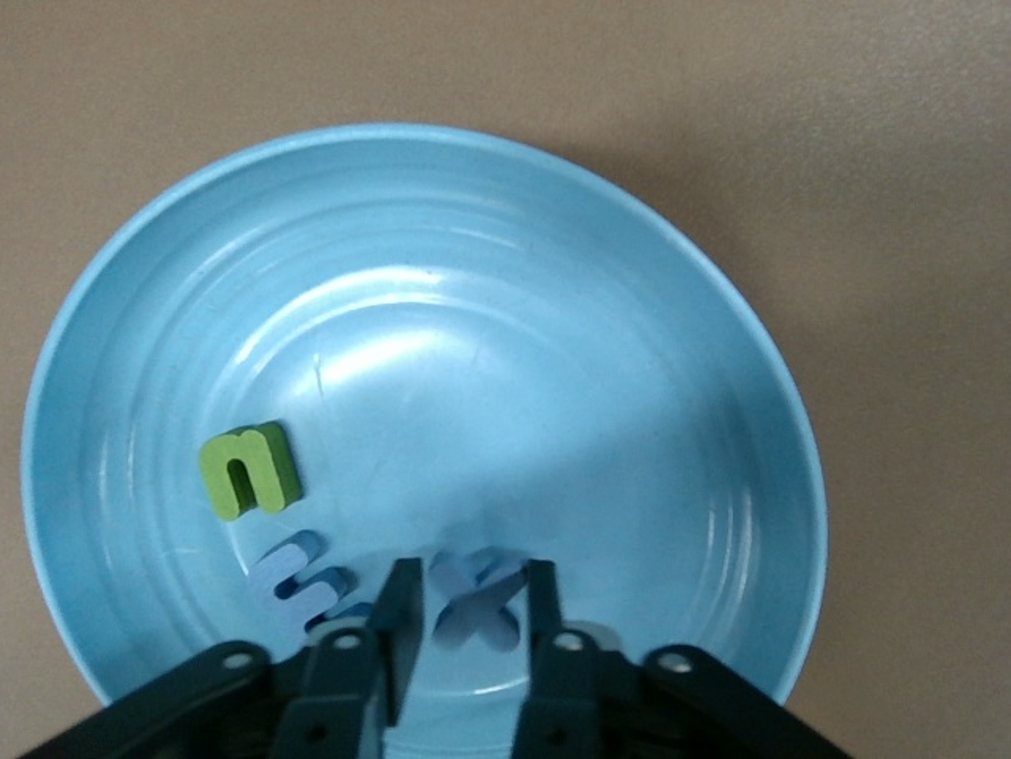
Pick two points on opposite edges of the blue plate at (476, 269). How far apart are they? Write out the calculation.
Actual size ~ 18.9 cm
Edge pixels: (22, 441), (814, 441)
Size in the image = 814 - 22 = 792 px
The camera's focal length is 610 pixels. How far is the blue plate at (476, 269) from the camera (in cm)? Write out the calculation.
Depth = focal length * actual size / size in the image = 610 * 18.9 / 792 = 14.6 cm
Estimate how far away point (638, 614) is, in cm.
16.8
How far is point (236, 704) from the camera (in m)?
0.103
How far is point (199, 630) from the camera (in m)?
0.182
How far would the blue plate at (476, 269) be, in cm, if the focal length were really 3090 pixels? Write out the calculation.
Depth = focal length * actual size / size in the image = 3090 * 18.9 / 792 = 73.7 cm
